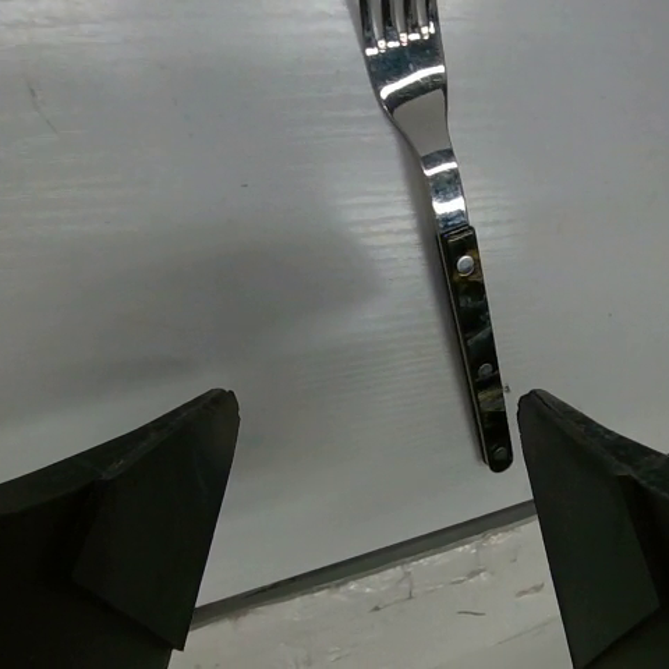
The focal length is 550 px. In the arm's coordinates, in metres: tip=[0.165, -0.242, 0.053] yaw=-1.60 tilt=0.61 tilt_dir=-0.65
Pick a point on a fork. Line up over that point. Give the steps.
Fork: pixel (399, 28)
Going straight down, the gripper lands at: (330, 340)
Gap right in the picture ≈ 0.024 m
Gap up in the picture ≈ 0.095 m
Picture right, in the arm's axes = (cos(yaw), sin(yaw)) = (cos(-1.60), sin(-1.60)) = (-0.029, -1.000)
Picture up, in the arm's axes = (-sin(yaw), cos(yaw)) = (1.000, -0.029)
Move = gap right × picture right + gap up × picture up = 0.024 × (-0.029, -1.000) + 0.095 × (1.000, -0.029) = (0.094, -0.027) m
Target = tip + move = (0.165, -0.242) + (0.094, -0.027) = (0.259, -0.269) m
Distance to move = √(0.094² + (-0.027)²) = 0.098 m
Lined up to begin with (within 0.02 m)? 0.098 ≥ 0.02, so no
